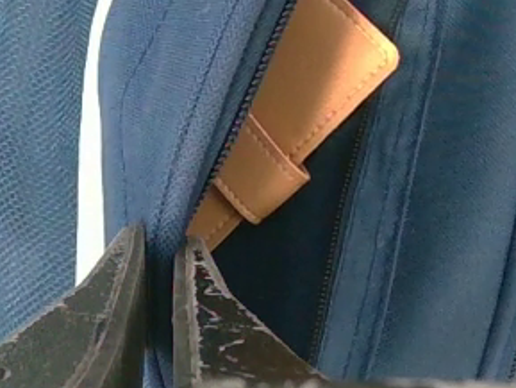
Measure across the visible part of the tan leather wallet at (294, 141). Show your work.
True span ≈ 6.7 cm
Opposite edges: (255, 224), (357, 12)
Span in the image = √((357 − 255)² + (224 − 12)²) = 235 px
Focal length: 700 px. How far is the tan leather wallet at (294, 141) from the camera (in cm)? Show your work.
Depth = focal length × true span / span in the image = 700 × 6.7 / 235 = 20.0 cm
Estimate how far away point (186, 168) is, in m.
0.14
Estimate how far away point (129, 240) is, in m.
0.13
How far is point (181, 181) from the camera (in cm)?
13.9
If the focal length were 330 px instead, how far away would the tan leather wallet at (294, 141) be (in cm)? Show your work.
Depth = focal length × true span / span in the image = 330 × 6.7 / 235 = 9.4 cm
